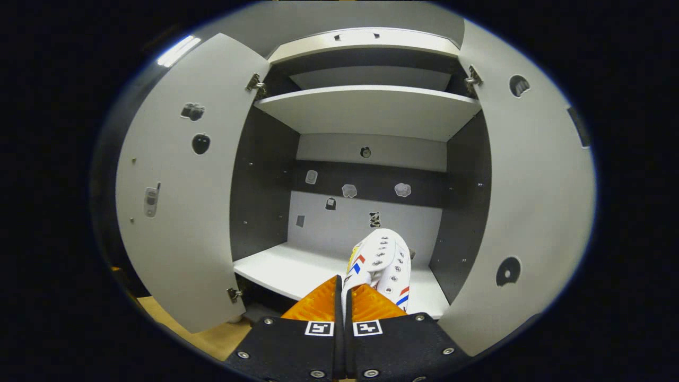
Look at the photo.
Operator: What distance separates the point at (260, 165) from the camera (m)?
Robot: 0.415 m
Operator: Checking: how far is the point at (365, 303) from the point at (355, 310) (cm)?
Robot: 1.0 cm
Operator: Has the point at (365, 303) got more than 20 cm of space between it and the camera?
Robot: no
